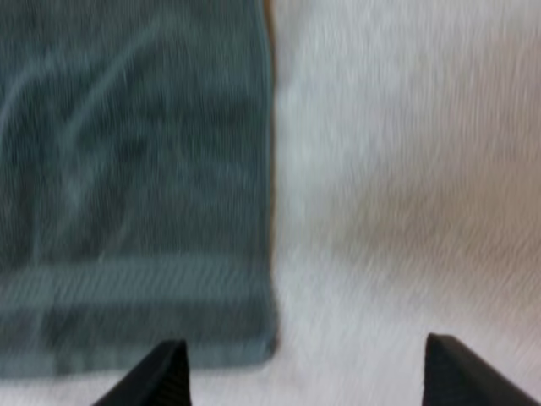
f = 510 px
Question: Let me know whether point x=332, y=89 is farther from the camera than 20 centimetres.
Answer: Yep.

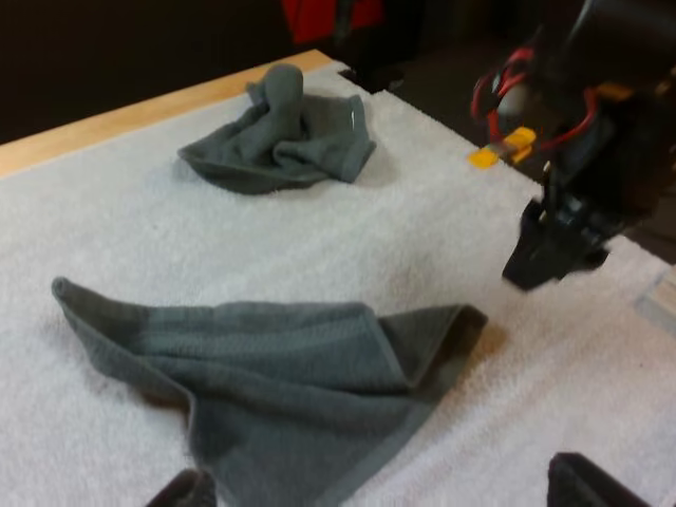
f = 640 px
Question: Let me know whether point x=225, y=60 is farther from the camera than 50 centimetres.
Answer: Yep.

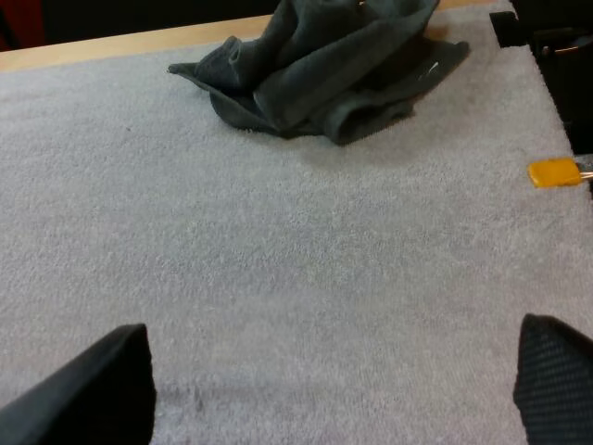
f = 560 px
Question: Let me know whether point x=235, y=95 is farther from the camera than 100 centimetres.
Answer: Nope.

